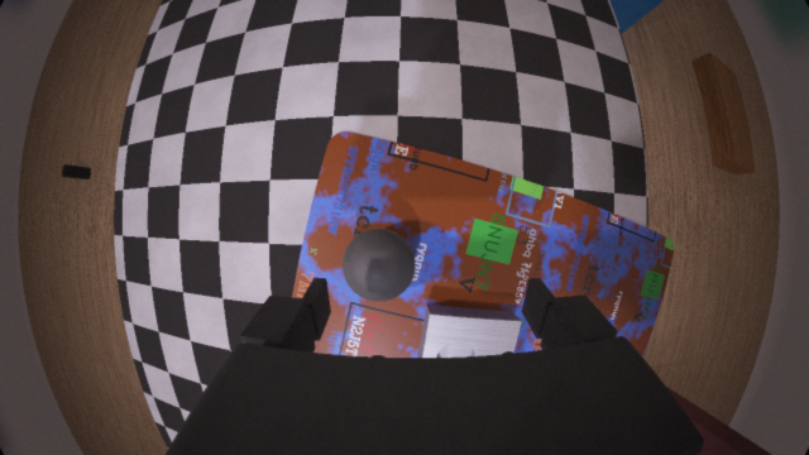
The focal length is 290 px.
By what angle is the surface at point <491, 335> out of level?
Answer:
0°
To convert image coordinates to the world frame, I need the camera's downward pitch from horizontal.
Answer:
88°
